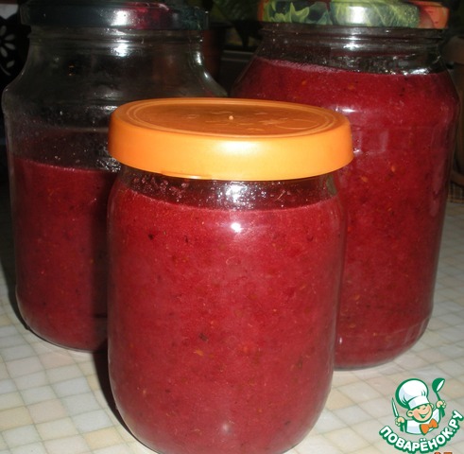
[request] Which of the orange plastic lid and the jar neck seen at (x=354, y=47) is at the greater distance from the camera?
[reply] The jar neck.
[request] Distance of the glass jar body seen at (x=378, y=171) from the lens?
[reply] Approximately 0.457 m.
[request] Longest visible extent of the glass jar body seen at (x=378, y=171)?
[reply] Approximately 0.147 m.
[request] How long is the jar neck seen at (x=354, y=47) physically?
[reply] Approximately 0.081 m.
